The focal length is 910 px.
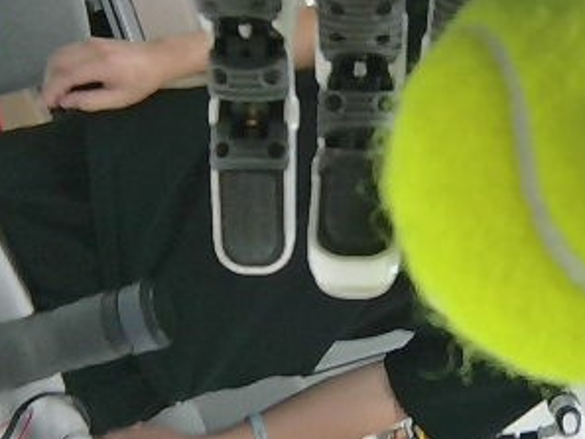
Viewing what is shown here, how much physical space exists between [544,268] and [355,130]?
0.078 m

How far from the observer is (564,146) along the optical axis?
5.48 inches

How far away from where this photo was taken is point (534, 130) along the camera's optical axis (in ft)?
0.459

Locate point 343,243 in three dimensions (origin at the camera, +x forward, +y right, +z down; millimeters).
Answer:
(229, 13, 6)

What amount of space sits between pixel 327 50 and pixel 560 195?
8.1 centimetres

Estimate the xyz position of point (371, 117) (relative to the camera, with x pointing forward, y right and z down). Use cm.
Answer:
(21.6, 1.9, -2.4)

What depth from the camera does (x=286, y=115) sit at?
227 millimetres

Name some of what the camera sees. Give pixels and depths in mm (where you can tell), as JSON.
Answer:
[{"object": "seated person", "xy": [184, 235]}, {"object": "ball", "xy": [532, 186], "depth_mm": 144}]

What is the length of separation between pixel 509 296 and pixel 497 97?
3.6 centimetres

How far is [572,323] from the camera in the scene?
0.506ft

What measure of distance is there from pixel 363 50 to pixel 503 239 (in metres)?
0.069

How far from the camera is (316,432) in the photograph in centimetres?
136.3

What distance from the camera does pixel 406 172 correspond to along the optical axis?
15.8cm

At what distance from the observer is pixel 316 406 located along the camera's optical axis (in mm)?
1368

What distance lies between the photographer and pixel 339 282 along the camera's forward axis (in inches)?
9.27
